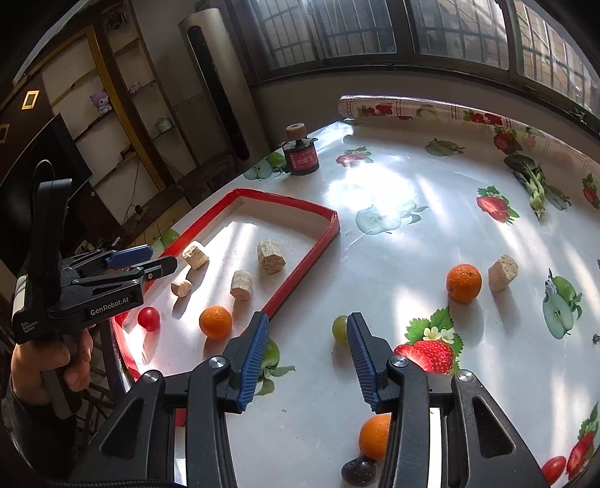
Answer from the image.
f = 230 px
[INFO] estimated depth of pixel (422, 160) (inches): 14.1
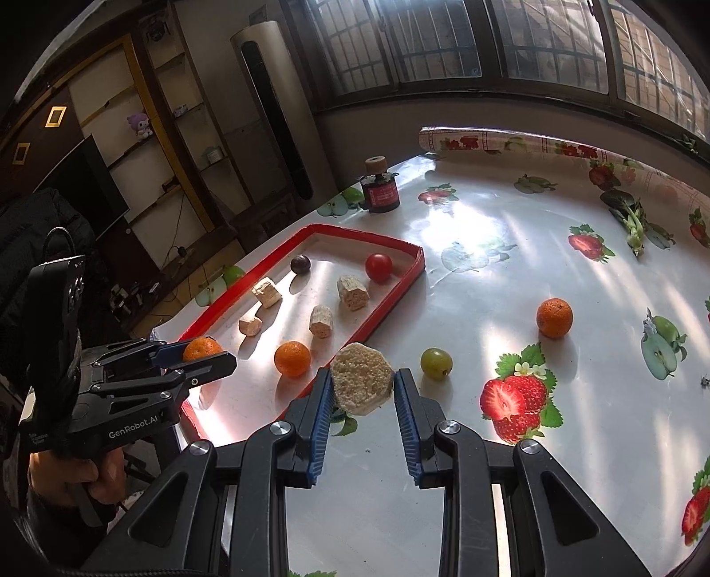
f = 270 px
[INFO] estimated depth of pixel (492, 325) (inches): 9.4
